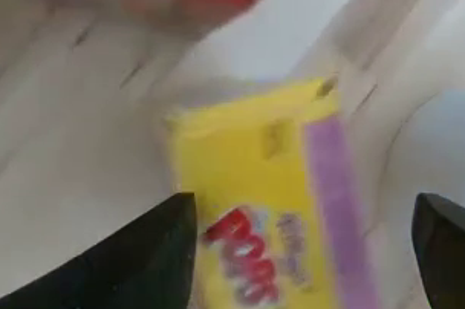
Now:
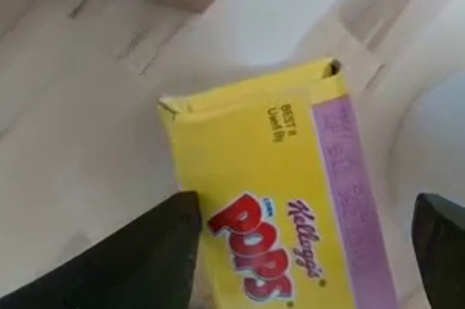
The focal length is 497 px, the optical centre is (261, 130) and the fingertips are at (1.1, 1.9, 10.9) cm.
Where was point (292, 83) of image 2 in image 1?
[286, 103]
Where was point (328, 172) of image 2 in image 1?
[316, 187]
